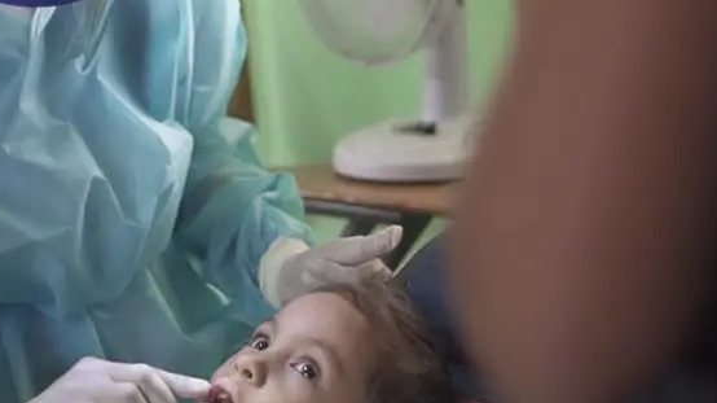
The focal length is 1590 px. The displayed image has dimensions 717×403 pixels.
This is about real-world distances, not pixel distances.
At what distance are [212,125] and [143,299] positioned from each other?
0.85 feet

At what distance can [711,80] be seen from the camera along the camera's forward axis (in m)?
0.46

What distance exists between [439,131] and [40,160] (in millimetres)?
551

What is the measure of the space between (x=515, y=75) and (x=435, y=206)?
4.41 ft

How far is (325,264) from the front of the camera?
5.25 ft

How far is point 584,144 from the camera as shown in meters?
0.47

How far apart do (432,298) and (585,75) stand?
3.20ft

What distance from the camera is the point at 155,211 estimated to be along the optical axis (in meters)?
1.74

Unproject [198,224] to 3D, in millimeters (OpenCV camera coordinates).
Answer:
(-187, 27, 1858)

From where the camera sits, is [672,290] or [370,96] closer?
[672,290]

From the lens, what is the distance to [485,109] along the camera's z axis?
1.71 ft

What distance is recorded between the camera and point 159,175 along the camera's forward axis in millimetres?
1726

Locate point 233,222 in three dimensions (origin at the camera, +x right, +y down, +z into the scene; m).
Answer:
(-0.14, 0.02, 1.83)

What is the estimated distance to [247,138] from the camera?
1.96m

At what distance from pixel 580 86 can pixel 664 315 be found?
2.9 inches

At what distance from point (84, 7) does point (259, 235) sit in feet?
1.08

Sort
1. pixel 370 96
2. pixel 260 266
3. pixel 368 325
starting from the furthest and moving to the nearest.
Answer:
pixel 370 96
pixel 260 266
pixel 368 325

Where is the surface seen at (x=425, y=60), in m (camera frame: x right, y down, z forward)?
(0.08, -0.18, 1.98)

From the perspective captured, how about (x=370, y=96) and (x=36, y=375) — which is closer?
(x=36, y=375)

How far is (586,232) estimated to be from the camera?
0.47 m

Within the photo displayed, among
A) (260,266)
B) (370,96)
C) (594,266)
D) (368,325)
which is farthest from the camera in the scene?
(370,96)

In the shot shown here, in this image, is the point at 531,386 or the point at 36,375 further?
the point at 36,375

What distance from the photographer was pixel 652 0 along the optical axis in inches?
18.0
